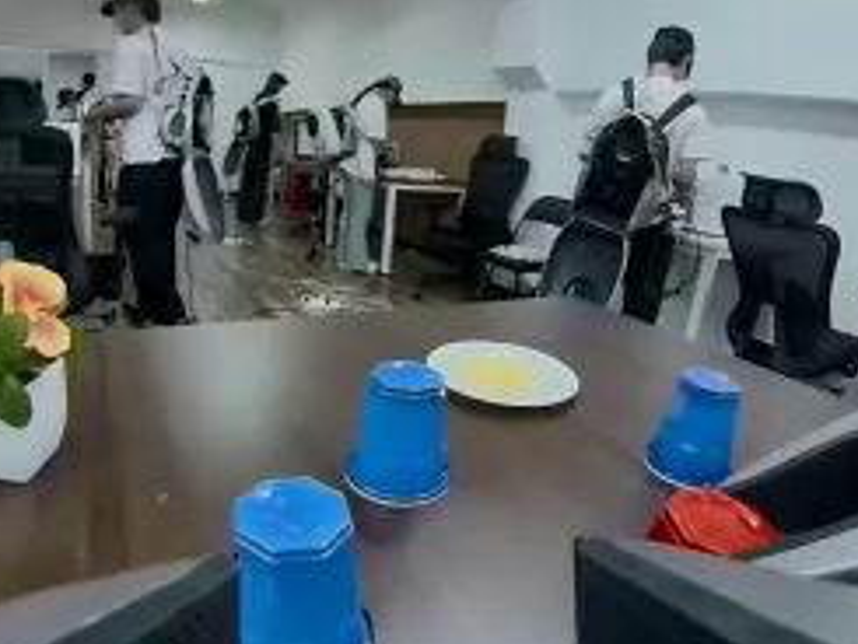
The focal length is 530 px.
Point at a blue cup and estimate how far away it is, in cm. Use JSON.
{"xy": [397, 463], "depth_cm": 32.3}
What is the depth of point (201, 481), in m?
0.325
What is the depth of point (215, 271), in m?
3.609
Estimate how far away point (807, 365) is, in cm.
169.4
